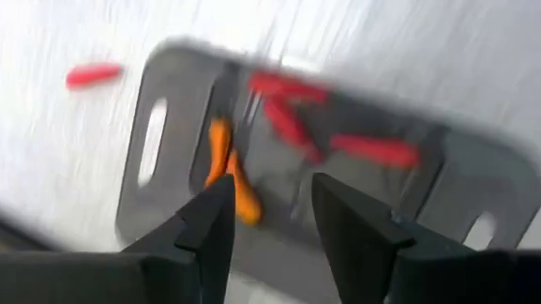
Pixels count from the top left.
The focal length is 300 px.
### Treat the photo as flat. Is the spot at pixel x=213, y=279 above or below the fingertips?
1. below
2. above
1. below

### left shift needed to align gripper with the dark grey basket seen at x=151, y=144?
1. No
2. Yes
2. Yes

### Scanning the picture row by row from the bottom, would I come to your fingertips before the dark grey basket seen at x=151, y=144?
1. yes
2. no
1. yes

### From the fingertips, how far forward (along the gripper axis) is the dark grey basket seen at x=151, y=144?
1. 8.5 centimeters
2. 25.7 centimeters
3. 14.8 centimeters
3. 14.8 centimeters

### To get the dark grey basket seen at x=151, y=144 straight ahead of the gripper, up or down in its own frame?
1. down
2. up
1. down

